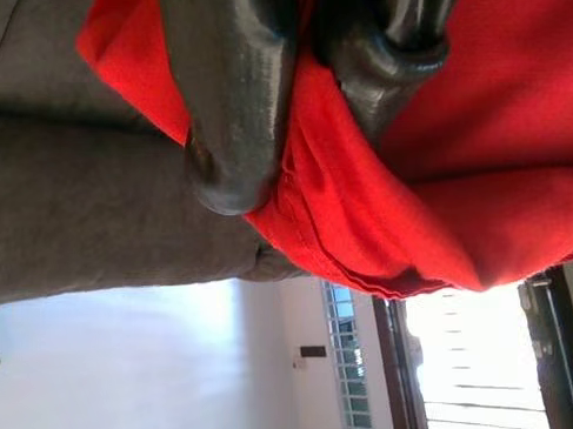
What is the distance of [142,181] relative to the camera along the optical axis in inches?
23.40

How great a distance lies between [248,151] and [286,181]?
1.0 centimetres

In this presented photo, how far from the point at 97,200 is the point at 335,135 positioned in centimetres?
54.4

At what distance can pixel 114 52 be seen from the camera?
0.09 m

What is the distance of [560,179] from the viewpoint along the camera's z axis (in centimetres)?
9.5

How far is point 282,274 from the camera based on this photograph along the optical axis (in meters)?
0.86

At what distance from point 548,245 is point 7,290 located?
1.870 ft

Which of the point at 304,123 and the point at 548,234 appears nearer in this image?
the point at 304,123

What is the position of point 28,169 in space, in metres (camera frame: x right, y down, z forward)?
(-0.284, -0.049, 0.501)

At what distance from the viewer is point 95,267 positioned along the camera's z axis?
0.57 meters

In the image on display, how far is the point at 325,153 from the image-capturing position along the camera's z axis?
60mm

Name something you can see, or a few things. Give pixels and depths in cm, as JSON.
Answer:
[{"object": "sofa", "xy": [37, 201], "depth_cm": 50.4}, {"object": "red pillow", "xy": [508, 108], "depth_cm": 9.4}]

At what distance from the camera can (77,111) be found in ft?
1.84

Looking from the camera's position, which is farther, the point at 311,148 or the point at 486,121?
the point at 486,121

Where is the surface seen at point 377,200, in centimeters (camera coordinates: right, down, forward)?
(1.2, -0.2, 6.3)

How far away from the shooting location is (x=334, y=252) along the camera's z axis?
2.99 inches

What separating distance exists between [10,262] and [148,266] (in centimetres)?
17.7

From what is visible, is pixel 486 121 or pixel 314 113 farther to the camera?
pixel 486 121
